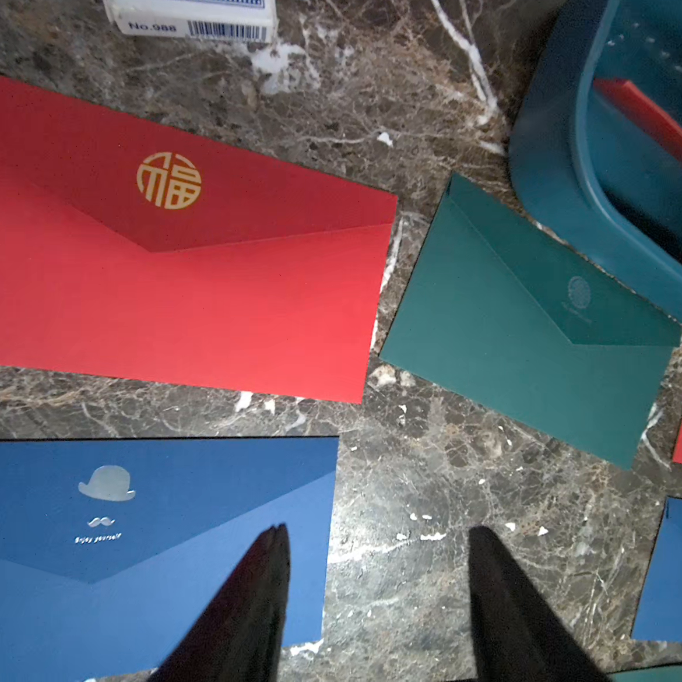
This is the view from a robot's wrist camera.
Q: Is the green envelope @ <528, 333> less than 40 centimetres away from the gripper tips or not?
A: Yes.
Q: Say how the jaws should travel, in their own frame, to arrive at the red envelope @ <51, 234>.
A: Go 5.4 inches to the left, 1.7 inches up and 4.2 inches forward.
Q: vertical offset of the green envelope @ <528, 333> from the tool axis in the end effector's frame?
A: It's 1.3 inches down in the gripper's frame.
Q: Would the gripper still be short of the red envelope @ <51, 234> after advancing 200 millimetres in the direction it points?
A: No.
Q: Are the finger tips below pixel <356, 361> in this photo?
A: Yes.
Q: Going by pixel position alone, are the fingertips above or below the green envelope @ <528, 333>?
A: The fingertips appear below the green envelope @ <528, 333> in the picture.
